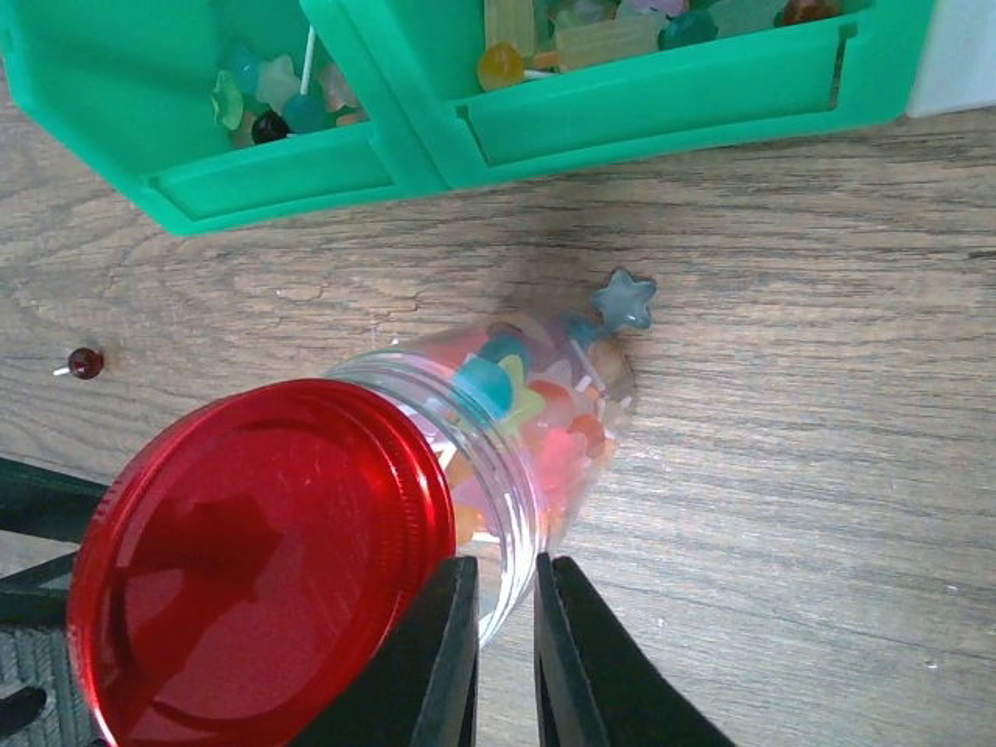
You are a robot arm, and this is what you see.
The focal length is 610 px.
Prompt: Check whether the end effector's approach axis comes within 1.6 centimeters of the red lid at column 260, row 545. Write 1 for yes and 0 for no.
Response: 0

